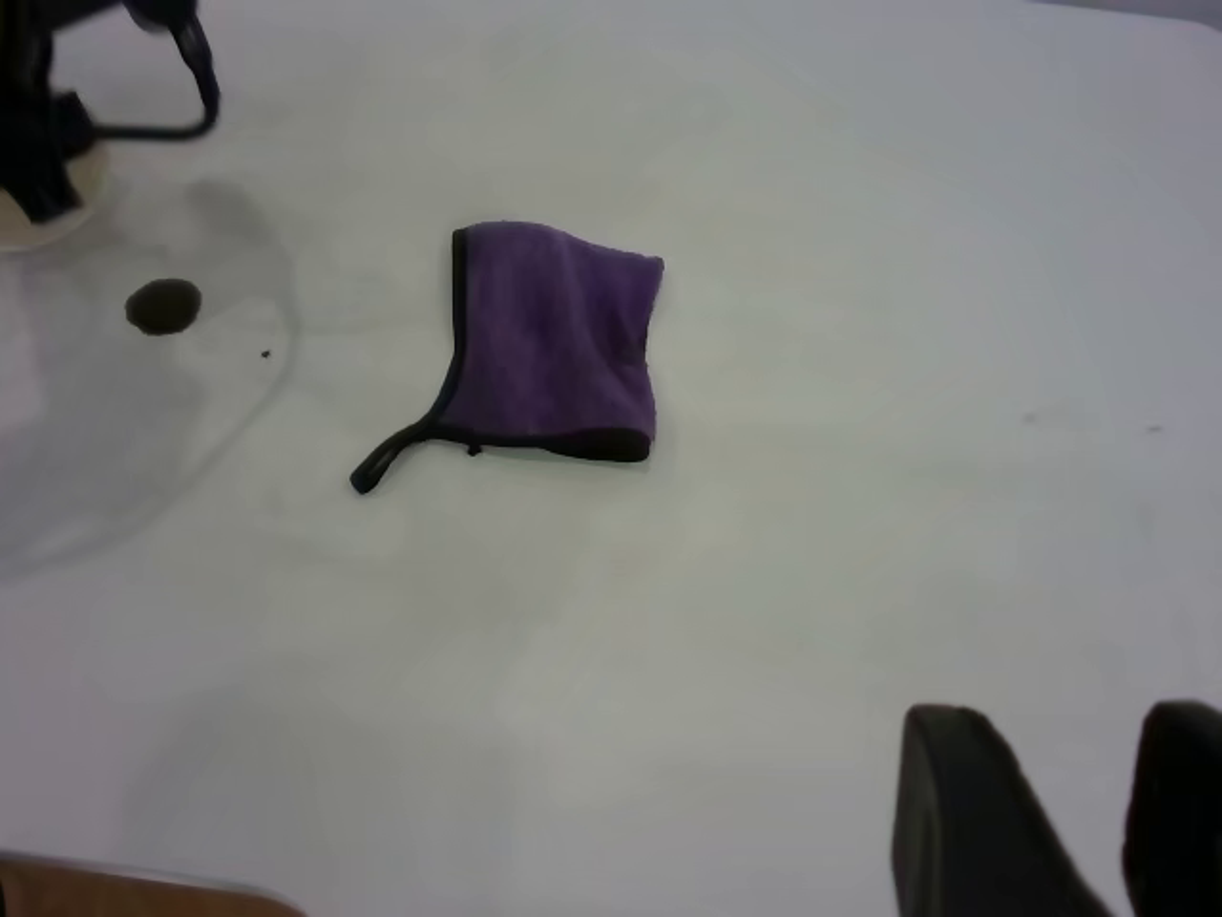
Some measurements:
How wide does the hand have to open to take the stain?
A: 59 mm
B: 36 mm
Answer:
B
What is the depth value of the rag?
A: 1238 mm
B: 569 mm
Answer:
B
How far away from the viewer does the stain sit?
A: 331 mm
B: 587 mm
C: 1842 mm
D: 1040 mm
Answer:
B
